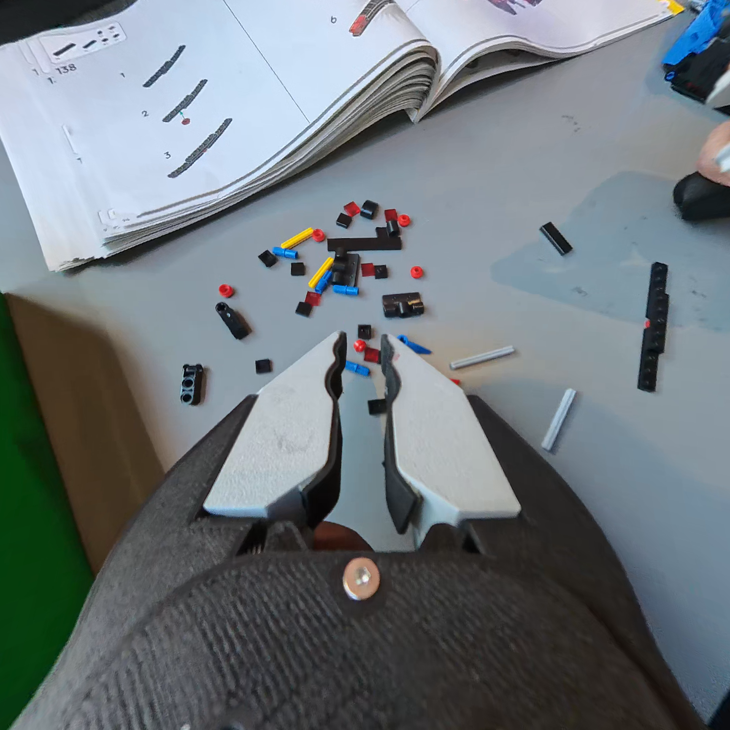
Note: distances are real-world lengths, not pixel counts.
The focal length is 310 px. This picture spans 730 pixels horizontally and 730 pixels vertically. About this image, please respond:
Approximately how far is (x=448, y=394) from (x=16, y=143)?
32.2 cm

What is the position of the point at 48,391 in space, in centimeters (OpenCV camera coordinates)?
(-17.8, 1.5, 17.2)

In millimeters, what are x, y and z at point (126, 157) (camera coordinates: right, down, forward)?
(-156, -135, 200)

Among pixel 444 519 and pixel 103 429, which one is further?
pixel 103 429

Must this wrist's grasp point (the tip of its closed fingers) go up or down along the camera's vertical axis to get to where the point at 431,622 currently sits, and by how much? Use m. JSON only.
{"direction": "down", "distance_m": 0.053}

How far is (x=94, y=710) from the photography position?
0.124 ft

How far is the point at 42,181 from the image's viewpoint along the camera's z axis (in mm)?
199

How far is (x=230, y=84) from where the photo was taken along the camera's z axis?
0.204 m

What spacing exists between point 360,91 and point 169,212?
5.32 inches

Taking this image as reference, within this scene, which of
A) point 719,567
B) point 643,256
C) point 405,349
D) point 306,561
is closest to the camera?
point 306,561

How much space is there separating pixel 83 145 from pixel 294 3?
16.4 cm

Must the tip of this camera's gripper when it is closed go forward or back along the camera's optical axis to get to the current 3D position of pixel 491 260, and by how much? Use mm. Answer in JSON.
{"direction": "forward", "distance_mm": 50}

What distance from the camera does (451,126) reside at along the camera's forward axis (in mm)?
226

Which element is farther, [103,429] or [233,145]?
[233,145]

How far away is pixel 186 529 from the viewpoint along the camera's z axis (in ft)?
0.198

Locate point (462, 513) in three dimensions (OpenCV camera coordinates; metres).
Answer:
(0.020, 0.031, 0.063)

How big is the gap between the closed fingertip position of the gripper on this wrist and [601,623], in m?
0.124

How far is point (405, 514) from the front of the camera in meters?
0.073

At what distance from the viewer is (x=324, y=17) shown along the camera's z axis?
0.186m

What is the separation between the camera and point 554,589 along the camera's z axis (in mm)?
51

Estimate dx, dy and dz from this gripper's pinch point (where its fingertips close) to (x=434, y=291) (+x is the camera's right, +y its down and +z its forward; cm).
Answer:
(4.5, -3.2, 4.3)

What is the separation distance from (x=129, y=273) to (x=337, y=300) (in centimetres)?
13.0

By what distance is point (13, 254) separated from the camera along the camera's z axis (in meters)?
0.190

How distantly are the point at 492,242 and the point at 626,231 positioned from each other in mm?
94

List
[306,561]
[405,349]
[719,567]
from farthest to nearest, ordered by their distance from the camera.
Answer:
[719,567] → [405,349] → [306,561]

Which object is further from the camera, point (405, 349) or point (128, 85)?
point (128, 85)

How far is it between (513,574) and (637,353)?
0.674ft
